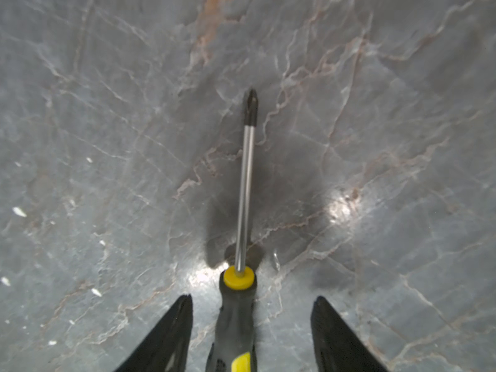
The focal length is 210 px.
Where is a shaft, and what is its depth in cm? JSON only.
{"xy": [243, 231], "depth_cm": 9.6}
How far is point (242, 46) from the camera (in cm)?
7.7
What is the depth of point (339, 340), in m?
0.065
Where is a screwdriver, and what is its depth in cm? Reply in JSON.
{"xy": [231, 357], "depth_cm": 9.6}
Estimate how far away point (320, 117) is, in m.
0.082
